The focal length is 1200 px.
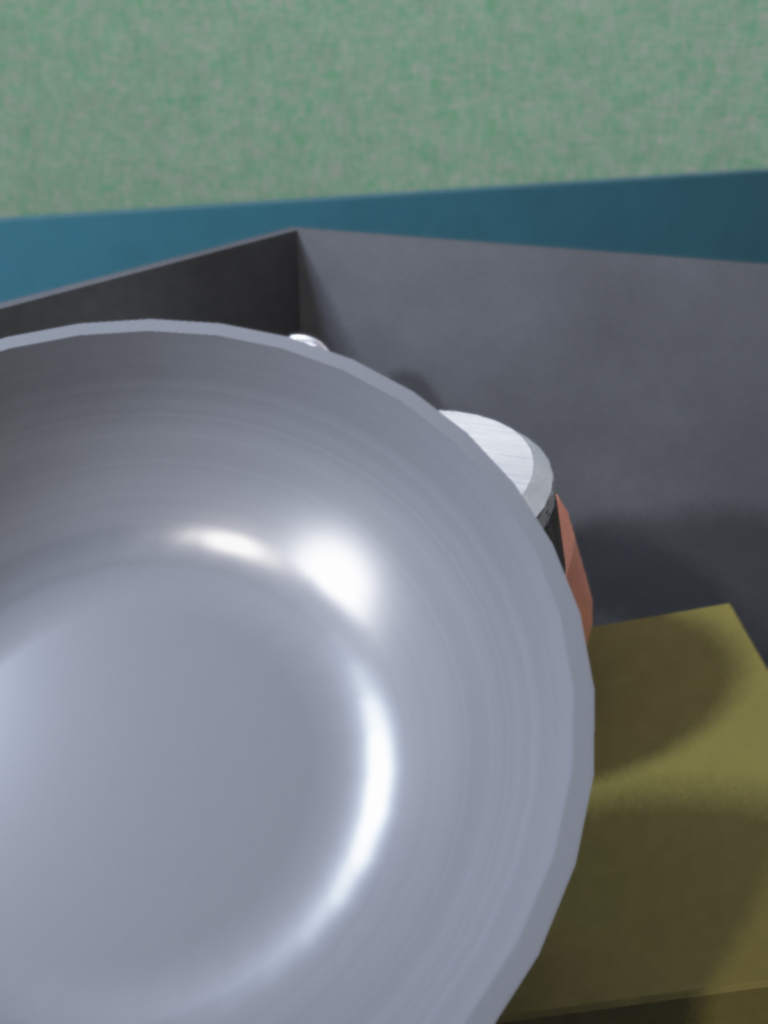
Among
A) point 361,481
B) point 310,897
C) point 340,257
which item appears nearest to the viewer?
point 310,897

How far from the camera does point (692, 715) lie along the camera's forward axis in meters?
0.298

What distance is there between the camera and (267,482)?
221 millimetres

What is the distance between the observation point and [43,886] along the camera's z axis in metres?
0.189

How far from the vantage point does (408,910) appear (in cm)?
17.7

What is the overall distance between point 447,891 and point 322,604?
6.0 cm

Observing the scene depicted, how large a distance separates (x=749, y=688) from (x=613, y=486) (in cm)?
13.9

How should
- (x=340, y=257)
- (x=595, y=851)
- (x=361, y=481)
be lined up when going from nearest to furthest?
(x=361, y=481), (x=595, y=851), (x=340, y=257)

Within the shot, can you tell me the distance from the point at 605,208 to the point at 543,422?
591mm

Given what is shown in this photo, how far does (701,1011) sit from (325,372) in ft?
0.422

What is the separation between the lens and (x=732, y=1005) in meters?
0.207

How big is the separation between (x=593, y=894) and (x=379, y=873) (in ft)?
0.233

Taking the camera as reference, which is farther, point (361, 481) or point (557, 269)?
point (557, 269)

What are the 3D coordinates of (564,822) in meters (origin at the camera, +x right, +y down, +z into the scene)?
(0.024, 0.042, 0.162)

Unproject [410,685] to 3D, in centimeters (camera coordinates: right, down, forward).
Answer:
(0.4, 2.9, 20.2)

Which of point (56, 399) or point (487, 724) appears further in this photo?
point (56, 399)

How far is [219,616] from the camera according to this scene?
217mm

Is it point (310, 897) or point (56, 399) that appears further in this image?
point (56, 399)

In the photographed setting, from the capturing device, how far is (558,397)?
1.417 feet

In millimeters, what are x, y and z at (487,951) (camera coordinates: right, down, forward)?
(14, 58, 158)

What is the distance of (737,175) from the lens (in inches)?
40.05

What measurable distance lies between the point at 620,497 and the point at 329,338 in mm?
129

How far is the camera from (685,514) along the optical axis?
1.390ft
